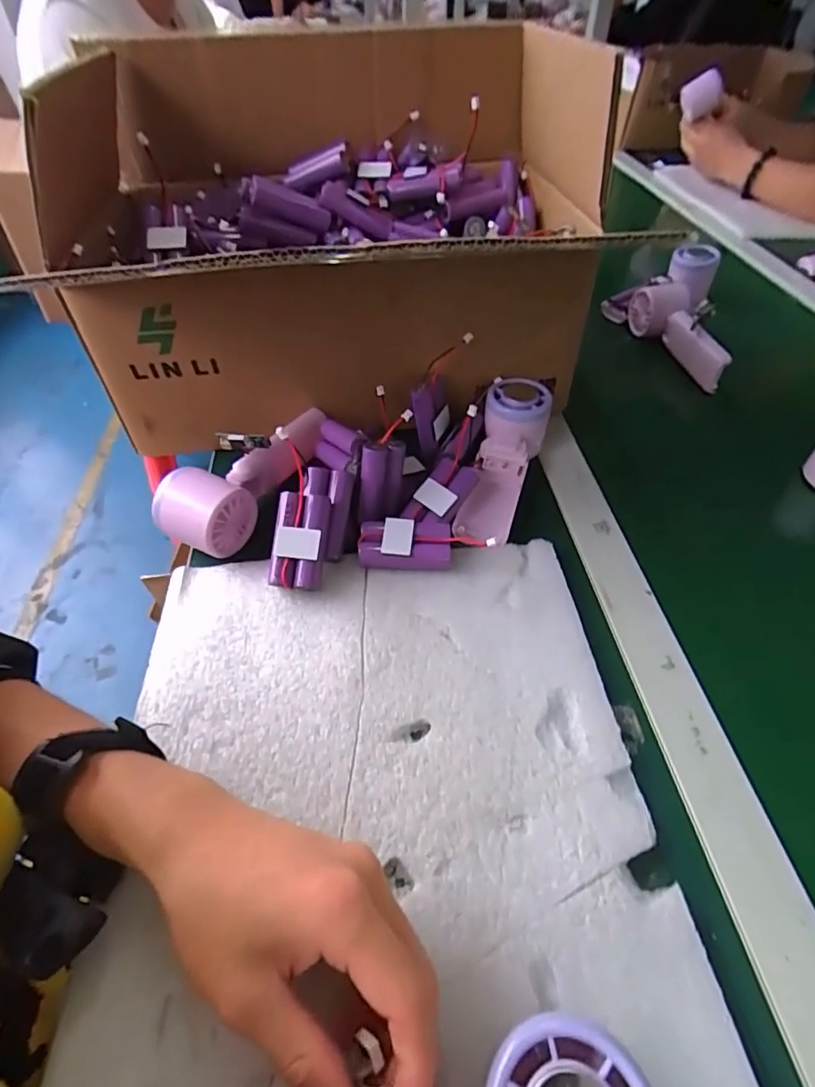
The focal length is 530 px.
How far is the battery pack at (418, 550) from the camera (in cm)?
38.6
